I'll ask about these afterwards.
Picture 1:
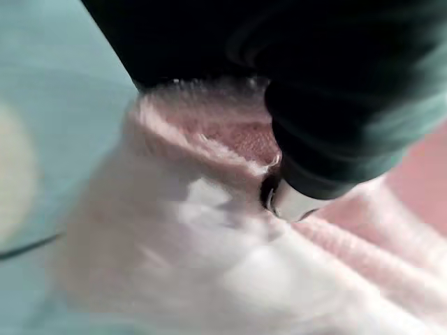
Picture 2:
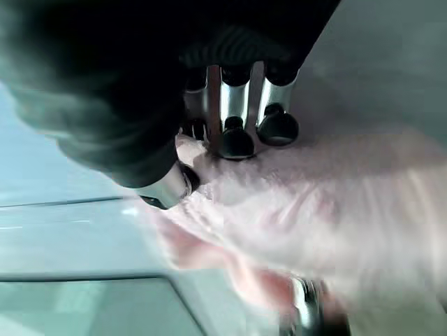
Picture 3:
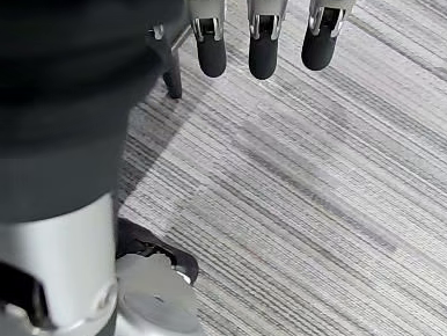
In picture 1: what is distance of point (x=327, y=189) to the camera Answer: 7.9 centimeters
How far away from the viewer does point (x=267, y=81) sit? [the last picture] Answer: 65.4 centimeters
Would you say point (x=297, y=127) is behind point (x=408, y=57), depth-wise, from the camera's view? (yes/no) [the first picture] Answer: Yes
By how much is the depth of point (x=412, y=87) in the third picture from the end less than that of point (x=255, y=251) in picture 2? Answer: 14.4 centimeters
